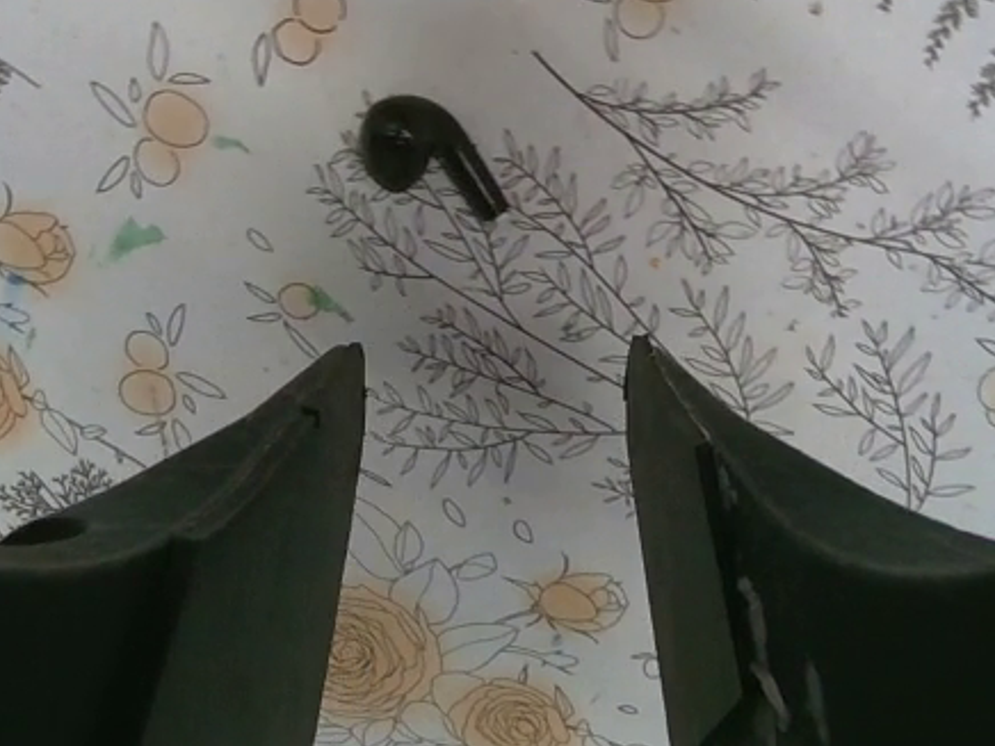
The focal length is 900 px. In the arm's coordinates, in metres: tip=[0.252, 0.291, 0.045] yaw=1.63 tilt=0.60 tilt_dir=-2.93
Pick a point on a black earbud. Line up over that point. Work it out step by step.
Black earbud: pixel (407, 131)
Going straight down, the gripper lands at: (513, 302)
Gap right in the image: about -0.019 m
Gap up in the image: about 0.034 m
Image right, in the arm's axes = (cos(yaw), sin(yaw)) = (cos(1.63), sin(1.63)) = (-0.059, 0.998)
Image up, in the arm's axes = (-sin(yaw), cos(yaw)) = (-0.998, -0.059)
Move = gap right * image right + gap up * image up = -0.019 * (-0.059, 0.998) + 0.034 * (-0.998, -0.059) = (-0.033, -0.021) m
Target = tip + move = (0.252, 0.291) + (-0.033, -0.021) = (0.219, 0.270) m
Length of the move = sqrt((-0.033)^2 + (-0.021)^2) = 0.039 m
Already lined up (within 0.02 m)? 0.039 >= 0.02, so no
